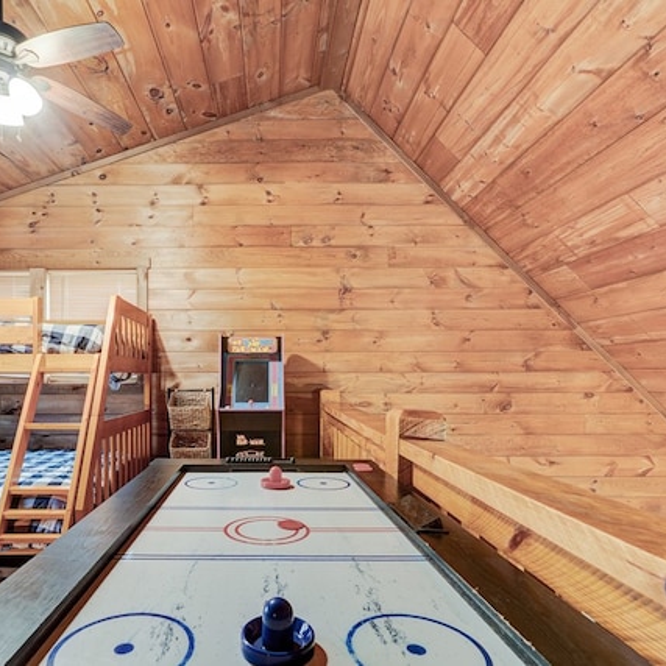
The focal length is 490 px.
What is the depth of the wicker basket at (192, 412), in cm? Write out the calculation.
Opposite edges: (167, 409), (213, 409)
Real size: about 30.3 cm
Size in the image = 213 - 167 = 46 px
Distance = focal length * real size / size in the image = 490 * 30.3 / 46 = 322.8 cm
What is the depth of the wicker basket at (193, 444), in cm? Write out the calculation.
Opposite edges: (168, 445), (213, 445)
Real size: about 29.1 cm
Size in the image = 213 - 168 = 45 px
Distance = focal length * real size / size in the image = 490 * 29.1 / 45 = 316.9 cm
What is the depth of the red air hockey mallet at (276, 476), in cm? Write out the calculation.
Opposite edges: (260, 482), (291, 482)
Real size: about 8.3 cm
Size in the image = 291 - 260 = 31 px
Distance = focal length * real size / size in the image = 490 * 8.3 / 31 = 131.2 cm
